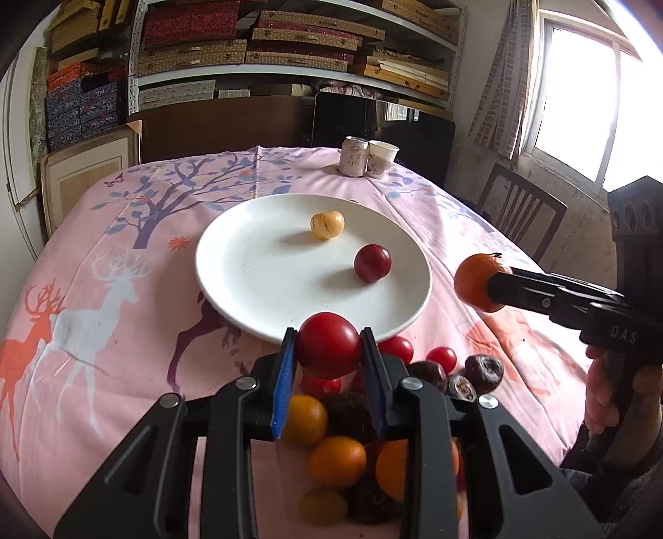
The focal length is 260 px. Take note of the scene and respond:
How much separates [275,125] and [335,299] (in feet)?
3.77

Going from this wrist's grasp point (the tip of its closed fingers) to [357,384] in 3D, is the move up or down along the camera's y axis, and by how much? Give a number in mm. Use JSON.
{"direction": "down", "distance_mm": 45}

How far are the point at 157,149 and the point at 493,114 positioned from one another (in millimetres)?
1850

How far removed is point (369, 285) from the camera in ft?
0.92

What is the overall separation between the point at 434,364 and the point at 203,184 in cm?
50.4

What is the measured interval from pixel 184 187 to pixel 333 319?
46.6cm

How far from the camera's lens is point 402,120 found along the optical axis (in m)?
1.24

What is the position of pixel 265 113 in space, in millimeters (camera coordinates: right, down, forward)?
(-303, -772, 1035)

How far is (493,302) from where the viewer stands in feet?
0.44

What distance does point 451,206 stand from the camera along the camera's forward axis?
1.640 ft

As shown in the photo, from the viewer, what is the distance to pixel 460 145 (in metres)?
1.40

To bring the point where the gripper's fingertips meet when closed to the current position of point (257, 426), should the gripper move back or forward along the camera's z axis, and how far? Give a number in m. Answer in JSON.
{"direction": "back", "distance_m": 0.067}

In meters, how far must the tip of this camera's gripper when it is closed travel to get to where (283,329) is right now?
0.09

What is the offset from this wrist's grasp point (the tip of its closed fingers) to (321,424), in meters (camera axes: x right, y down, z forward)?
(-0.004, 0.060, 0.009)

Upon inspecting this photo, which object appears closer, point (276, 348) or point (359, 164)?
point (276, 348)

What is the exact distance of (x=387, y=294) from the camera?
0.887ft

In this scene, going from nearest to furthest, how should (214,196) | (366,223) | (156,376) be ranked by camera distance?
(156,376) → (366,223) → (214,196)

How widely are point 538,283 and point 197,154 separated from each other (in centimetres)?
130.9

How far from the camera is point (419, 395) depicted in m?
0.07

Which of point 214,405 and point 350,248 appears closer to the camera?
point 214,405

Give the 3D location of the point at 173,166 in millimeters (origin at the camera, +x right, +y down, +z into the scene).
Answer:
(-384, -265, 508)

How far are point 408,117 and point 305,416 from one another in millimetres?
1553

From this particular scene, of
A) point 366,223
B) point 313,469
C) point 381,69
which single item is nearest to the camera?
point 313,469

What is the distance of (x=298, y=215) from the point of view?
1.166 ft

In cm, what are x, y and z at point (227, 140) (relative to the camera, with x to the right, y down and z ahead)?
(-48.3, -63.7, 104.3)

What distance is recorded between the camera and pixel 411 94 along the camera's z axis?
1228mm

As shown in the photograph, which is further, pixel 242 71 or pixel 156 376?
pixel 242 71
